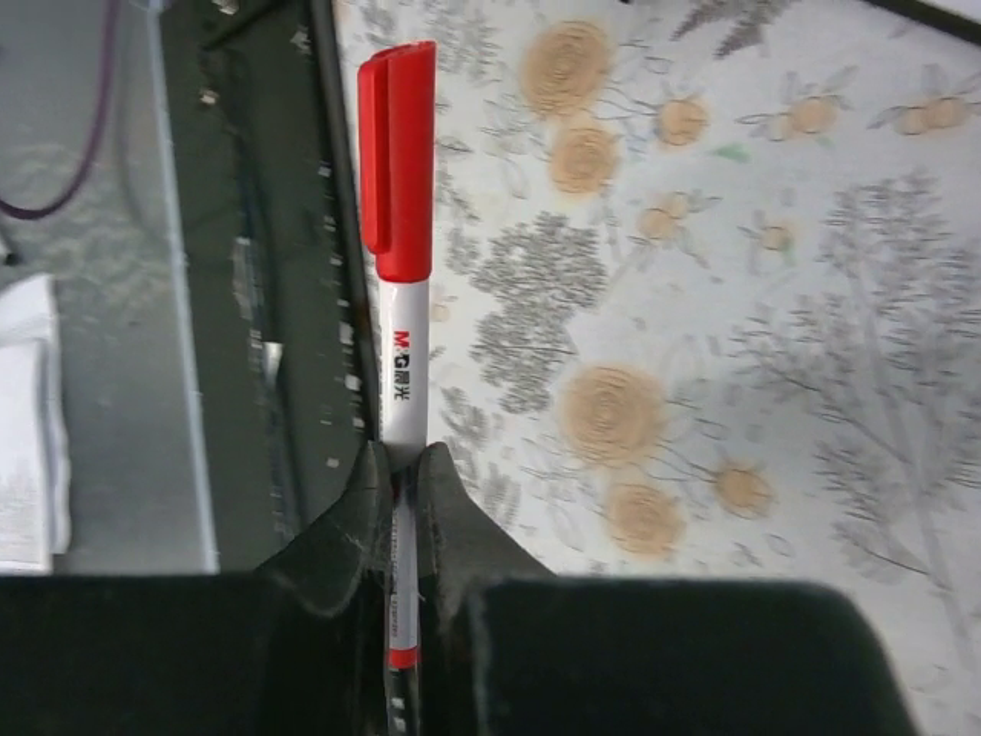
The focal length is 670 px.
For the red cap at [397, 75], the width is 13 millimetres.
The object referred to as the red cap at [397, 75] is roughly 40 millimetres long.
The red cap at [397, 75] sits 111 millimetres from the camera.
